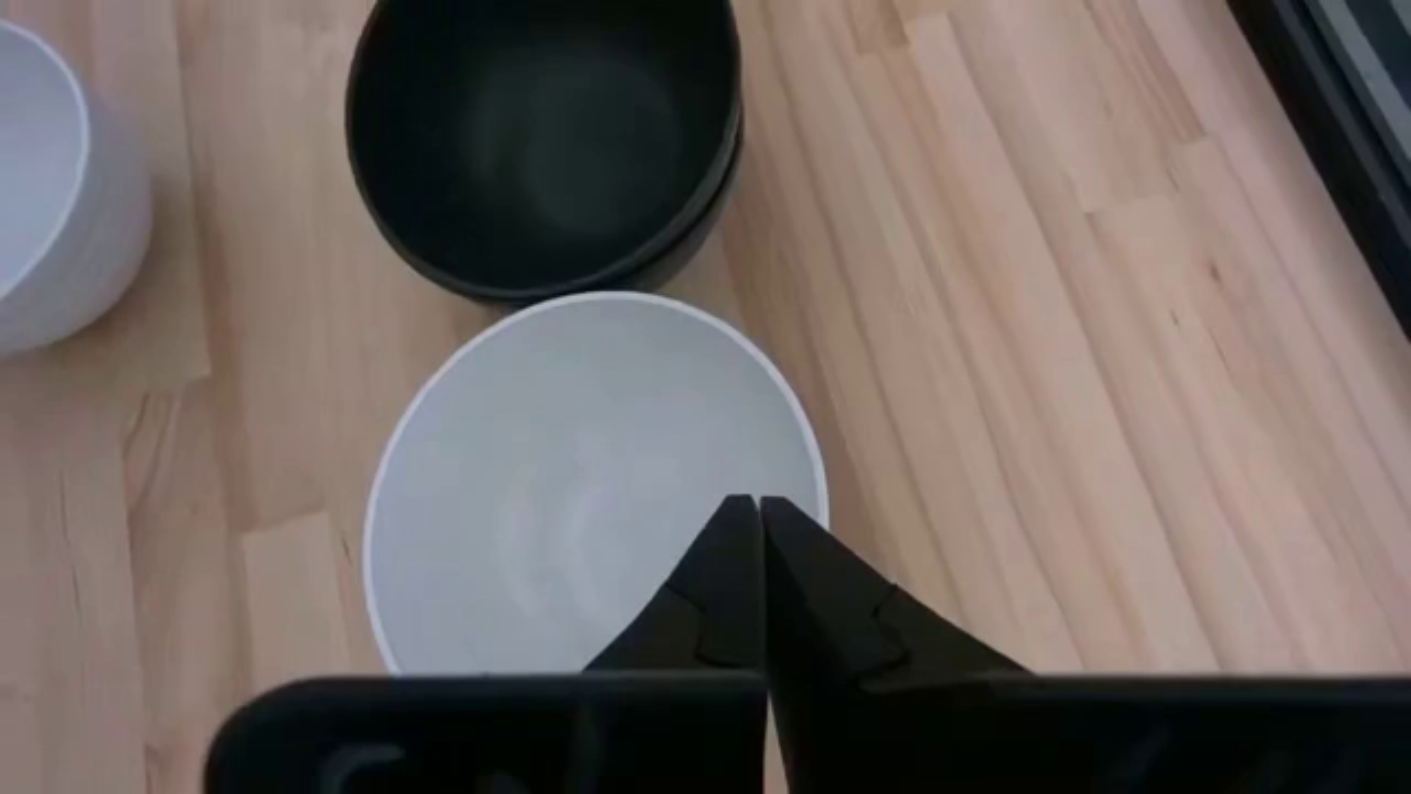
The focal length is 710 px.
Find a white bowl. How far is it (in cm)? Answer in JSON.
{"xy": [609, 415], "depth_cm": 28.4}
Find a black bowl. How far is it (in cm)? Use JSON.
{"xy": [545, 109], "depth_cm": 31.8}
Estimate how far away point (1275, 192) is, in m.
0.33
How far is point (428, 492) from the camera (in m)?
0.25
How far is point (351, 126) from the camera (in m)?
0.26
